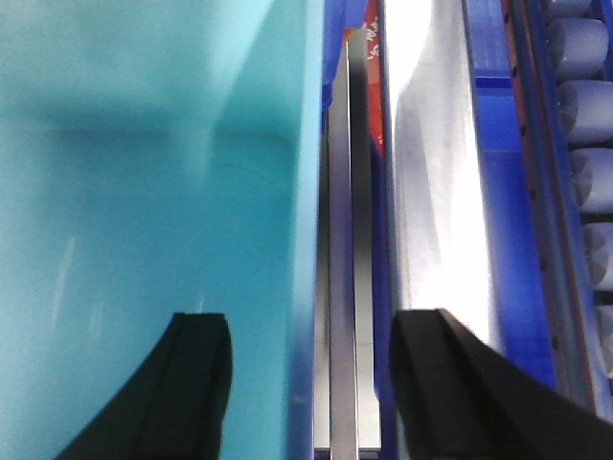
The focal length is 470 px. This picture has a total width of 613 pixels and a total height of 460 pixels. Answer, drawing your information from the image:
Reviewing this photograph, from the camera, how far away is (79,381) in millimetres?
202

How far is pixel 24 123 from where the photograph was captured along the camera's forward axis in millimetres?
230

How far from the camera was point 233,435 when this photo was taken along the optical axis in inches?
8.88

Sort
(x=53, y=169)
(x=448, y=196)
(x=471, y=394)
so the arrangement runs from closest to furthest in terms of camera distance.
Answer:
1. (x=471, y=394)
2. (x=448, y=196)
3. (x=53, y=169)

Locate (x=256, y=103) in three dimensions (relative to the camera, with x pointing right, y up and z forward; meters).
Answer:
(-0.025, 0.055, 0.235)

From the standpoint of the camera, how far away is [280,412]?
0.232m

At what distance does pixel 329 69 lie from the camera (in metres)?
0.262

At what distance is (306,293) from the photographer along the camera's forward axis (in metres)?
0.120

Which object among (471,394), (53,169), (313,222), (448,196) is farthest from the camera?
(53,169)

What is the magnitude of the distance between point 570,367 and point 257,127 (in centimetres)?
18.3

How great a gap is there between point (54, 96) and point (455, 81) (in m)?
0.188

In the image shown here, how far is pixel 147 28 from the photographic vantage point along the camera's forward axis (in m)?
0.206

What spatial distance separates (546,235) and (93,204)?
0.216 metres

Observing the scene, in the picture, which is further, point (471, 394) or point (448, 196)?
point (448, 196)

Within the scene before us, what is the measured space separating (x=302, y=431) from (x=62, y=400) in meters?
0.141

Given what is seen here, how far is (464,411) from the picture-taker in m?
0.082

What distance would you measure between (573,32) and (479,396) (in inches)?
8.96

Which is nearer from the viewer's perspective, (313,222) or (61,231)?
(313,222)

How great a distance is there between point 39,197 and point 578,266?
0.246 meters

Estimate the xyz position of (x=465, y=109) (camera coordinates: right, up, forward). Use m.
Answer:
(0.066, 0.044, 0.200)

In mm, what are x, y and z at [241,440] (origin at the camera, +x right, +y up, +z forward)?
(-31, -106, 225)

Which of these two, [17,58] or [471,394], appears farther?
[17,58]

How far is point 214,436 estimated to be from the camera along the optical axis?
0.299 feet
